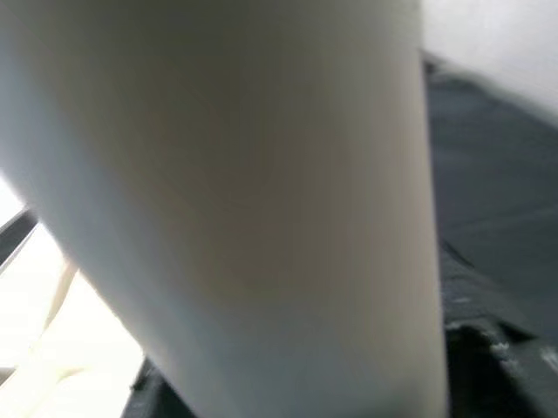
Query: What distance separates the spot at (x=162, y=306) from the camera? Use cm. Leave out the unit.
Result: 5.7
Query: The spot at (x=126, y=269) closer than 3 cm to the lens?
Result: No.
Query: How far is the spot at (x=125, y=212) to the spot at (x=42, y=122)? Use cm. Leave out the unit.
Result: 1.5
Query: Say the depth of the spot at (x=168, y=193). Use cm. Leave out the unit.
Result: 4.5
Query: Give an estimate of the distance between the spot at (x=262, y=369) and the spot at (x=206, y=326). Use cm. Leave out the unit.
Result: 1.4
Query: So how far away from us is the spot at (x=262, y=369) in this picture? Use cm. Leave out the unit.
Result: 6.2
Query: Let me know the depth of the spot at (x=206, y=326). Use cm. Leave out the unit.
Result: 5.7
